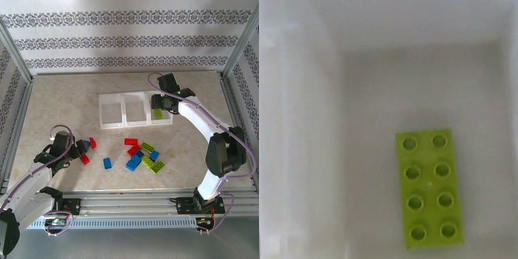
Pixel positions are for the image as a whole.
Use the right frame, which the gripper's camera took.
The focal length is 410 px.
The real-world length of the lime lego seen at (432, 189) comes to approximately 0.064 metres.
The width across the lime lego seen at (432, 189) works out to 0.030 metres.
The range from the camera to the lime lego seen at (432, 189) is 0.223 metres.
